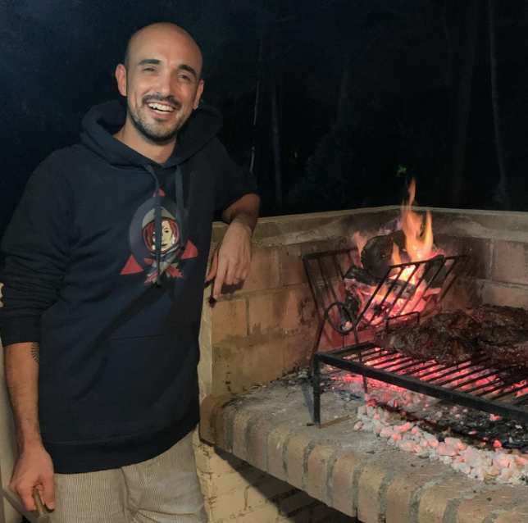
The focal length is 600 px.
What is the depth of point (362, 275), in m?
3.35
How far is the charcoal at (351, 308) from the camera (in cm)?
334.8
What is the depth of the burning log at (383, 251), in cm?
339.7
